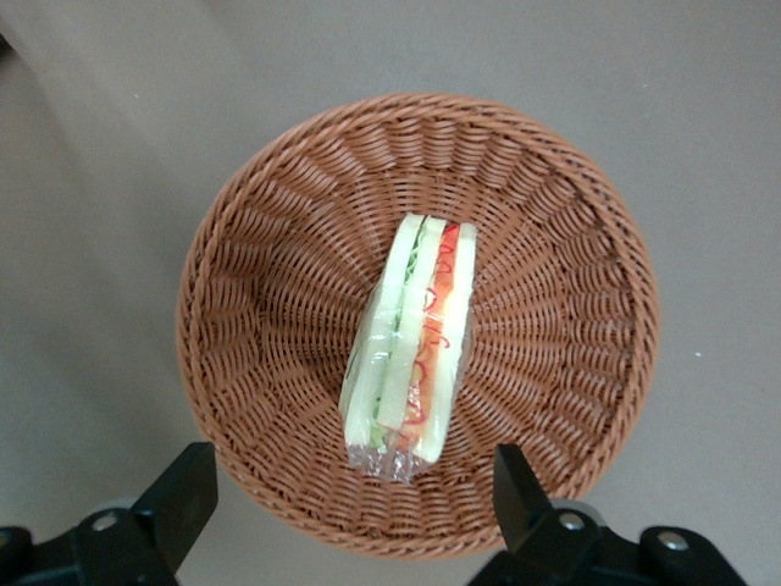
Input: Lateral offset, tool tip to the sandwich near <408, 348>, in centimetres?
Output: right by 2.0 cm
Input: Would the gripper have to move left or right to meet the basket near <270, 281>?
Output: left
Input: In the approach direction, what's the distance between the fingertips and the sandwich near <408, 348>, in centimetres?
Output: about 8.4 cm
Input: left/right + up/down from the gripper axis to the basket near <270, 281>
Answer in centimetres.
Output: left by 7.2 cm, then up by 3.7 cm
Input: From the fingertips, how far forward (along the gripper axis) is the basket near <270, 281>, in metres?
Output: about 0.171 m
